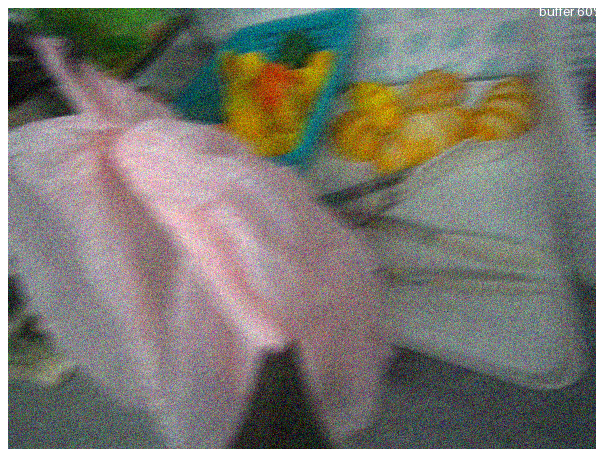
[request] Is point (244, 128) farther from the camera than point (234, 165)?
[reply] Yes.
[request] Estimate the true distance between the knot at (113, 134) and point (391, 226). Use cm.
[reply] 26.7 centimetres.
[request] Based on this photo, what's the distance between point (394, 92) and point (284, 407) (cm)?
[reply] 43.6 centimetres.
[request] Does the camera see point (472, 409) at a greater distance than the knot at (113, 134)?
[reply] Yes.
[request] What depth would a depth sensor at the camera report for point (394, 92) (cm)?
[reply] 39.4 centimetres.
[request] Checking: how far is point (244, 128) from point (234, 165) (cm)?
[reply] 26.7 centimetres.
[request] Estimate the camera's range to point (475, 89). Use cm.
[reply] 38.6 centimetres.
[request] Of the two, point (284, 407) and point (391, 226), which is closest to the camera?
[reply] Point (284, 407).
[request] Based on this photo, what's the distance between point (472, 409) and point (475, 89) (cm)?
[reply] 39.1 centimetres.
